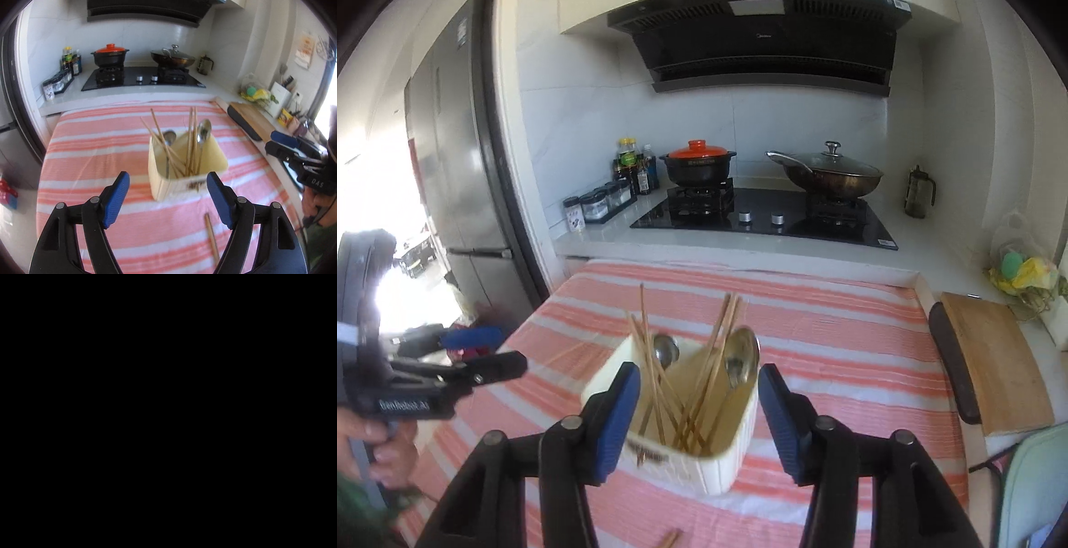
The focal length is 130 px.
camera distance: the pink-striped cloth @ (95, 147) less than the cream utensil box @ (185, 168)? Return a boolean.
=> False
What's the z-distance of point (251, 137) from the camera? Roughly is fine. Use a full sentence.
=> The camera's distance to point (251, 137) comes out to 52 cm.
Using depth, how far is the pink-striped cloth @ (95, 147) from the cream utensil box @ (185, 168)? Roughly is fine. Use a full sentence.
=> A string stretched from the pink-striped cloth @ (95, 147) to the cream utensil box @ (185, 168) would measure 29 cm.
How much distance separates the camera from point (253, 196)? Roughly is fine. Use a full sentence.
=> The depth of point (253, 196) is 34 cm.
What depth does the camera see point (219, 148) at? Roughly is fine. Use a full sentence.
=> From where the picture was taken, point (219, 148) is about 29 cm away.
Work out which of point (144, 219) and point (108, 139) is closer to the camera. Use a full sentence.
=> In the depth comparison of point (144, 219) and point (108, 139), the closer one is point (144, 219).
How much more distant from the viewpoint is point (247, 89) than point (264, 190)? Roughly is fine. Use a full sentence.
=> With point (264, 190) set to zero depth, point (247, 89) sits at 40 cm.
